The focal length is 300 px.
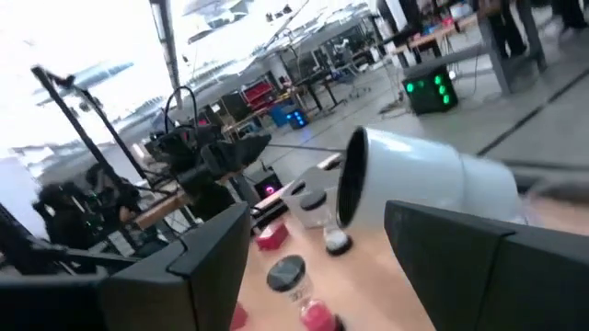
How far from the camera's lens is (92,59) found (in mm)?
3842

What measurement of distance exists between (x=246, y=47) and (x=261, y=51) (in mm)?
255

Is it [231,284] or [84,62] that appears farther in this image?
[84,62]

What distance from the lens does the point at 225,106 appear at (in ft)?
15.810

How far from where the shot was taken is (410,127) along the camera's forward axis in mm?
3482

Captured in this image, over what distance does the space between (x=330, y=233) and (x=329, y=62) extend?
16.067ft

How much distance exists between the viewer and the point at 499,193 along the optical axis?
271mm

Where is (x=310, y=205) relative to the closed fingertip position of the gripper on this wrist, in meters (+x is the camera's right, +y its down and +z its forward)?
(0.016, 0.043, 0.346)

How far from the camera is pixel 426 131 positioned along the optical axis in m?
3.112

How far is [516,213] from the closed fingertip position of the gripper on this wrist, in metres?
0.257

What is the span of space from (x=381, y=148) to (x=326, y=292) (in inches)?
9.63

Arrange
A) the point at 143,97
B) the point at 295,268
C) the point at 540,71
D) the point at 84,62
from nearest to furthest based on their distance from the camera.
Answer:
the point at 295,268 < the point at 540,71 < the point at 84,62 < the point at 143,97

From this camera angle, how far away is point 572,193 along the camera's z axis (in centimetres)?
33.9

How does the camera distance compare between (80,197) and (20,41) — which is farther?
(20,41)

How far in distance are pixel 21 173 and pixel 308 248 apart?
312.3cm

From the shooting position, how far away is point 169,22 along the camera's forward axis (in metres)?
3.981

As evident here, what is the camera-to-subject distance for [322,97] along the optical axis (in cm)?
510.4

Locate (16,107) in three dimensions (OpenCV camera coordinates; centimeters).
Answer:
(-299.1, -62.2, 321.8)

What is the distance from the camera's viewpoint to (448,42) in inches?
140.00

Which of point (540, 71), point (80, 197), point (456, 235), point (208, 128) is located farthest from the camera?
point (540, 71)

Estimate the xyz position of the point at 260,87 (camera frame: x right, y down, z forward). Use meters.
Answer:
(-0.525, -1.256, 4.907)

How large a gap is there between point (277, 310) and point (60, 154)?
3.692 meters

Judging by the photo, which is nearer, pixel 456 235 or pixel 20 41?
pixel 456 235

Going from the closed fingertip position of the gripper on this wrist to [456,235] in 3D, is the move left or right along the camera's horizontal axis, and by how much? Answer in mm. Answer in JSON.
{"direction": "right", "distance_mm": 28}

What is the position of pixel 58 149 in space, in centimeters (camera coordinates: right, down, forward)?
(-251.1, -16.4, 318.7)

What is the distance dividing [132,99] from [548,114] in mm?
4731

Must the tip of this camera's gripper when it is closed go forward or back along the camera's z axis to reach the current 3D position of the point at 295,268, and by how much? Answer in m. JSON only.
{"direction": "forward", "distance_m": 0.208}
